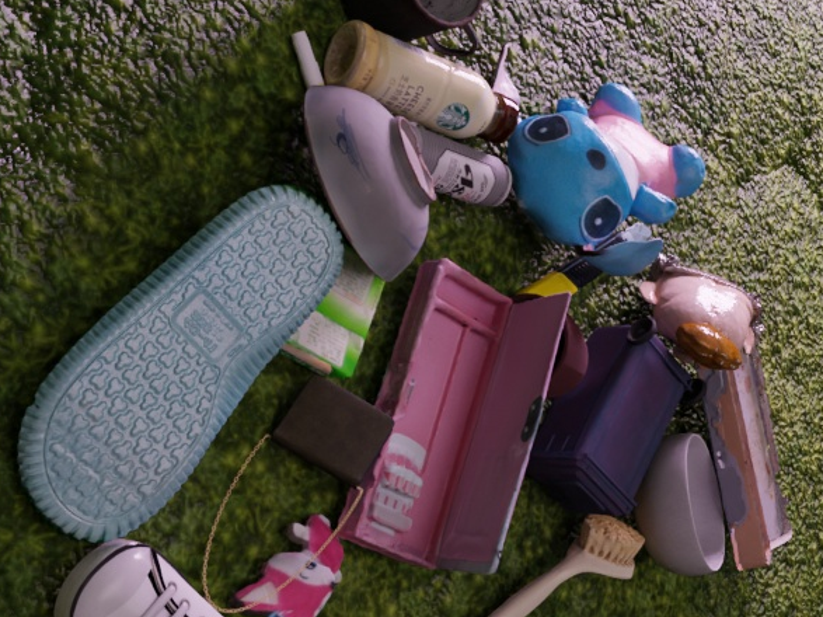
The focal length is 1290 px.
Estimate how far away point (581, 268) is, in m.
1.168
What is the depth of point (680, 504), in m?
1.173
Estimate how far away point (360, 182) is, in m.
0.910
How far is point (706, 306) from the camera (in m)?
1.167
